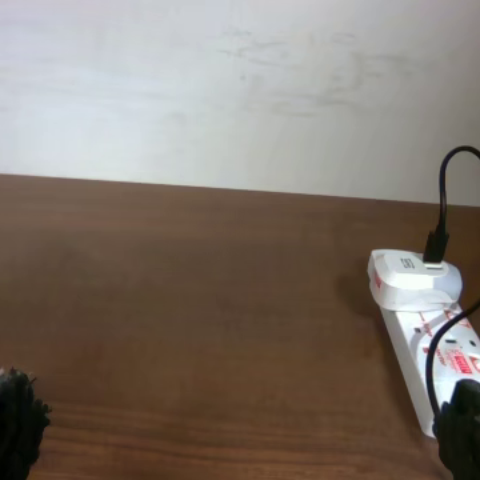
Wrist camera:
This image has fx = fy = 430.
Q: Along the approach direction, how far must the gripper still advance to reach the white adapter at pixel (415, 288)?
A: 228 mm
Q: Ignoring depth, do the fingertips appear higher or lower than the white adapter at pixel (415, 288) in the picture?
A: Lower
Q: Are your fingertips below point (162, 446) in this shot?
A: No
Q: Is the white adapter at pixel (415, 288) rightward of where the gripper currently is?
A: Yes
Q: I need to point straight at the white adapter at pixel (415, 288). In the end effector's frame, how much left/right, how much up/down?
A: 136 mm to the right; 110 mm down
